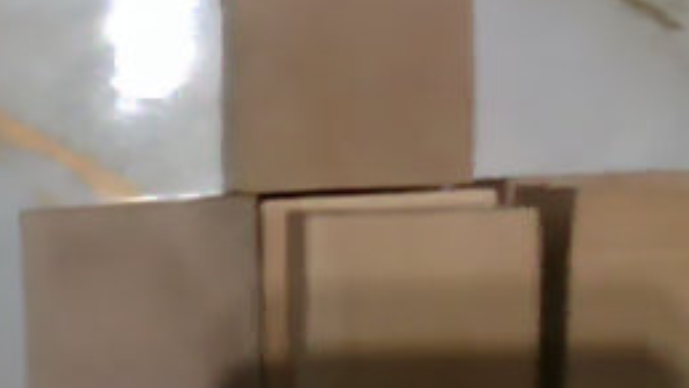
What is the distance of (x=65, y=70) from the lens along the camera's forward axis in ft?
1.131

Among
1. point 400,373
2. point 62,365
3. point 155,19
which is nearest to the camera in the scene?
point 400,373

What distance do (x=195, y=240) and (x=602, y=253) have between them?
0.095 m

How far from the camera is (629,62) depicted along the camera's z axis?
36.7 centimetres

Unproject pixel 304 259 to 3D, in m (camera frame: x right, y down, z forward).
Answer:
(-0.008, 0.014, 0.251)

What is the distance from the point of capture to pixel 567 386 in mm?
255

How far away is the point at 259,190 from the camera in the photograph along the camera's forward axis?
0.292 meters

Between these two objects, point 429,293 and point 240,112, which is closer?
point 429,293

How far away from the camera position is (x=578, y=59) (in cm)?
36.5

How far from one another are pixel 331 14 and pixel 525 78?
90 millimetres

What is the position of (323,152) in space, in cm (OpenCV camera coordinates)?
(-0.5, -1.0, 29.4)

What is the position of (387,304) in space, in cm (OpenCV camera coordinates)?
(0.9, 2.3, 25.2)

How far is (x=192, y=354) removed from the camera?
291 mm

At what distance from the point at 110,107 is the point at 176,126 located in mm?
20

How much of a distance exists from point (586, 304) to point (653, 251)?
1.7 centimetres

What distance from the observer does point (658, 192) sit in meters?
0.256

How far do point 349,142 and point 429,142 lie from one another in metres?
0.019

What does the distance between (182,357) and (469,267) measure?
78 millimetres

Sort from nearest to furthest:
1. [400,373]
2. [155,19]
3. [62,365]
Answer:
1. [400,373]
2. [62,365]
3. [155,19]

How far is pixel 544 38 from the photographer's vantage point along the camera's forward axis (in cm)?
36.3

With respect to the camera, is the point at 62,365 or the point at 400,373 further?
the point at 62,365

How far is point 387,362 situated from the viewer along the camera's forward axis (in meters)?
0.253
